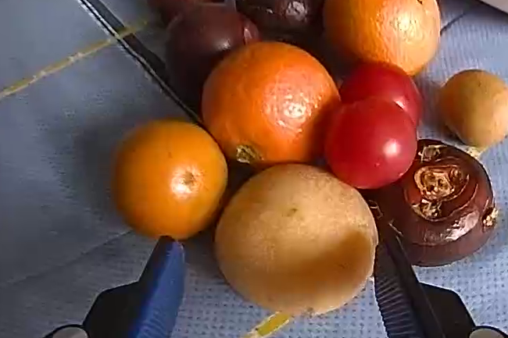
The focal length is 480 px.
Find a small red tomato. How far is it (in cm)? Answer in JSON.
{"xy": [371, 134], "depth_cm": 13.3}
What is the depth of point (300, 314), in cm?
13.8
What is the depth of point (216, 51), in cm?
17.2
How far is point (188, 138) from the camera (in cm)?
14.4
